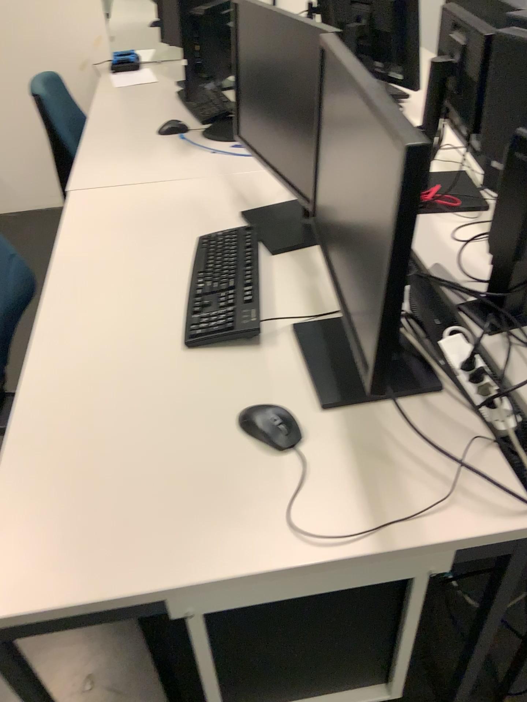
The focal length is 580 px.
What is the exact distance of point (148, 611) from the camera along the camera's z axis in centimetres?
97

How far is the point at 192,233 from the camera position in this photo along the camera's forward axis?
1596mm

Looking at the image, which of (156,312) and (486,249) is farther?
(486,249)

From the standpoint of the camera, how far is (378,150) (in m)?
0.68

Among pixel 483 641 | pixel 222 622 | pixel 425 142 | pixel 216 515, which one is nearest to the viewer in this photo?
pixel 425 142

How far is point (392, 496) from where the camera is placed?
87 centimetres

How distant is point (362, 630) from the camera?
107cm

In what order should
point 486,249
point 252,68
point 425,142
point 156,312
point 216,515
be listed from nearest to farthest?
point 425,142
point 216,515
point 156,312
point 486,249
point 252,68

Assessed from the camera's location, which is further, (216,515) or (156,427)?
(156,427)

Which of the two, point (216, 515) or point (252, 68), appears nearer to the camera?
point (216, 515)

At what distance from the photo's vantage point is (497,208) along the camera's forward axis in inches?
47.6

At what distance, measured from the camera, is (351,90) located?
832 millimetres

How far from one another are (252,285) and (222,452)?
1.48 feet

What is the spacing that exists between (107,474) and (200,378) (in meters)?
0.26

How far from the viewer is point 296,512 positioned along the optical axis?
2.81 feet

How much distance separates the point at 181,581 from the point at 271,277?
78cm

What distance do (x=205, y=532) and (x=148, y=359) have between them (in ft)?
1.41

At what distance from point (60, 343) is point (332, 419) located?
0.60m

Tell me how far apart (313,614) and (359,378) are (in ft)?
1.49

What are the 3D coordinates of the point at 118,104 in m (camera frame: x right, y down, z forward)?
(-0.66, -1.10, 2.67)

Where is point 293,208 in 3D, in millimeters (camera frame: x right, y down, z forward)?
(86, -371, 1597)

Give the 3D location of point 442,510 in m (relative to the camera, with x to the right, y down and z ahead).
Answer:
(0.26, 0.24, 0.85)

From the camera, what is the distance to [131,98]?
2.72 m
